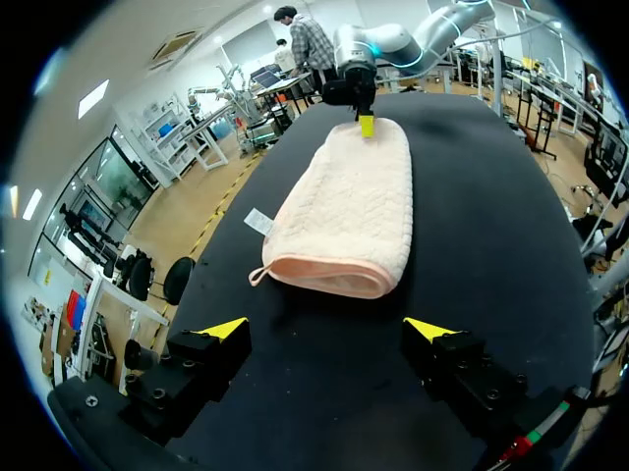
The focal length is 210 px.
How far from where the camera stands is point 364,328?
208mm

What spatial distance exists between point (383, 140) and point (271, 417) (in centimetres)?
45.3

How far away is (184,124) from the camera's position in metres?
2.921

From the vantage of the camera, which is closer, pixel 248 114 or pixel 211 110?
pixel 248 114

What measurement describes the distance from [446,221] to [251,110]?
9.208 feet

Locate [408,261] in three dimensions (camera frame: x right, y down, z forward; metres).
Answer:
(0.103, 0.022, 0.235)

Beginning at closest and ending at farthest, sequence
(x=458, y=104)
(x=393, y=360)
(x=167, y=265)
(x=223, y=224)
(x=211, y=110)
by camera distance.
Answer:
1. (x=393, y=360)
2. (x=223, y=224)
3. (x=458, y=104)
4. (x=167, y=265)
5. (x=211, y=110)

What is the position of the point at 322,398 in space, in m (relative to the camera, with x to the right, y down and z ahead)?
(0.000, 0.163, 0.173)

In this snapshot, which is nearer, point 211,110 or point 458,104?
point 458,104

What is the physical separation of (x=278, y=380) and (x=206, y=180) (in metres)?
3.027

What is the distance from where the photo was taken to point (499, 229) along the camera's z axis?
0.210m

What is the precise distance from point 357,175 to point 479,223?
197 mm

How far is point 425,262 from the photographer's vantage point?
227 millimetres

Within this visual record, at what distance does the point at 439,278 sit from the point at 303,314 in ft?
0.546

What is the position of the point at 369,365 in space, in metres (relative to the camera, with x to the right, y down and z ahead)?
(0.047, 0.125, 0.183)

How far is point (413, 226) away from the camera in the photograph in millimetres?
260

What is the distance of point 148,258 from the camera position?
6.609ft

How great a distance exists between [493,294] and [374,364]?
0.511 feet

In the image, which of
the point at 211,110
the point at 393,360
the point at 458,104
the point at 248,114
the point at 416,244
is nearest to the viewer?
the point at 393,360

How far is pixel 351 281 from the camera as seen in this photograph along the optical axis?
0.701ft

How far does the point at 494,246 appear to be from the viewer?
0.660 feet

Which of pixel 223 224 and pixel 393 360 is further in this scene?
pixel 223 224

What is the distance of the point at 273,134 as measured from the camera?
2238 mm
